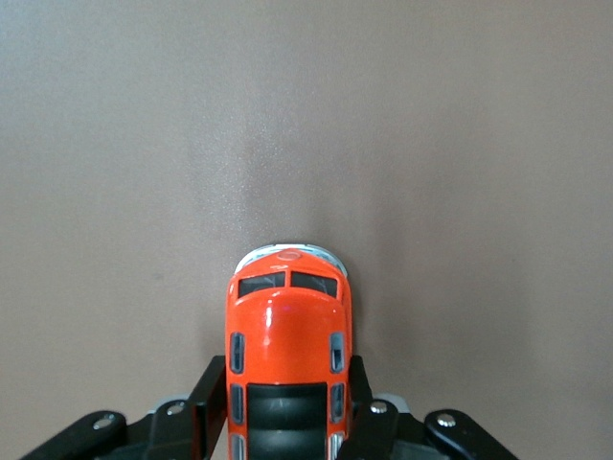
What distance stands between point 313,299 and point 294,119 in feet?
0.284

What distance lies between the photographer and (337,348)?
0.442ft

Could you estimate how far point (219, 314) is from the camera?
0.583 feet

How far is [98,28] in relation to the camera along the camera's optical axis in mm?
173

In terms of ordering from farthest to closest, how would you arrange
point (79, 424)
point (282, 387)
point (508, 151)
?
point (508, 151)
point (282, 387)
point (79, 424)

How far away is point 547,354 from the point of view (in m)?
0.173

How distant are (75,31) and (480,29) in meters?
0.188

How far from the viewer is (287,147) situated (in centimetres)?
17.3

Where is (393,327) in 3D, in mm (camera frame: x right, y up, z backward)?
(40, -44, -175)

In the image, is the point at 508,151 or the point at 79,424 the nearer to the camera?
the point at 79,424

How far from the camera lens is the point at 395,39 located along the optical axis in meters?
0.169

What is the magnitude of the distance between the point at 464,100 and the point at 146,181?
15.3 centimetres

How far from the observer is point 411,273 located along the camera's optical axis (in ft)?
0.570

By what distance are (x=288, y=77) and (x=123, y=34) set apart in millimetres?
81

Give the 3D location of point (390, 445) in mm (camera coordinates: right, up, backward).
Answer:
(21, -54, -95)

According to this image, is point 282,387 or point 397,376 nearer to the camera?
point 282,387

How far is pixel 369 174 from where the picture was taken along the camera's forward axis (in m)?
0.172

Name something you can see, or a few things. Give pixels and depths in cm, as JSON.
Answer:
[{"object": "bus", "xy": [288, 354], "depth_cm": 12.8}]
